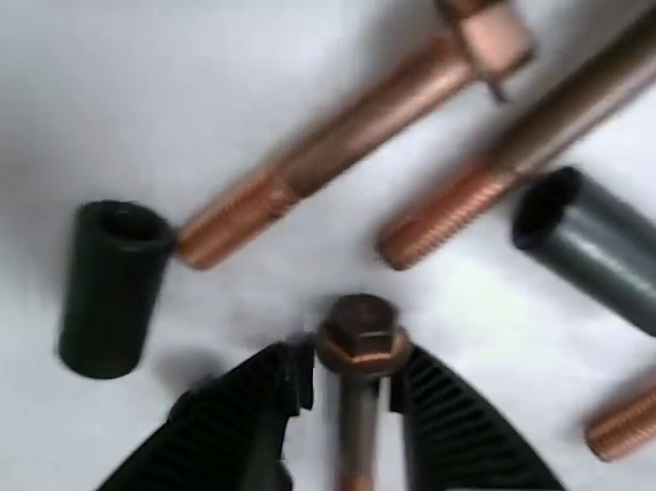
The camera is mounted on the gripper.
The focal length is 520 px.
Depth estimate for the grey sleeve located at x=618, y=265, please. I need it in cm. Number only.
8.0
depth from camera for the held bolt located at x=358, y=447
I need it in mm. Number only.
117
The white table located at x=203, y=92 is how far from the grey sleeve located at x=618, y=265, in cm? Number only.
7.3
